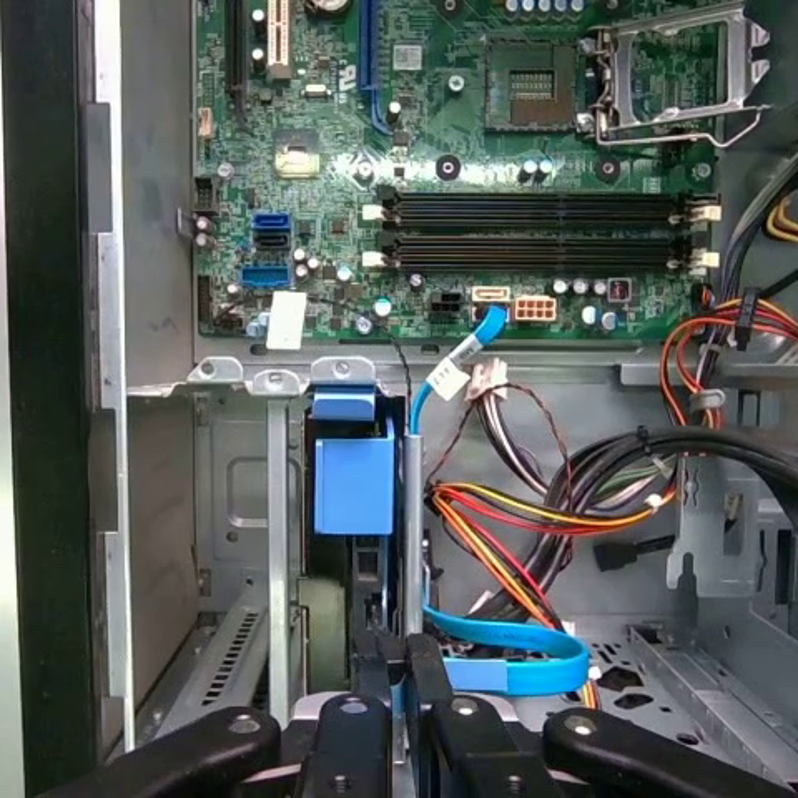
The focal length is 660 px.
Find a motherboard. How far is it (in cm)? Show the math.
Location: (403, 167)
Opposite edges: (197, 171), (714, 171)
Size in the image = 714 − 197 = 517 px
Physical size ≈ 24.3 cm
Distance from the camera = focal length × physical size / size in the image = 660 × 24.3 / 517 = 31.0 cm
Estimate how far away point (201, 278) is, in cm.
30.9
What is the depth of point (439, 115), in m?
0.307
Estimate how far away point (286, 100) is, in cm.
30.9
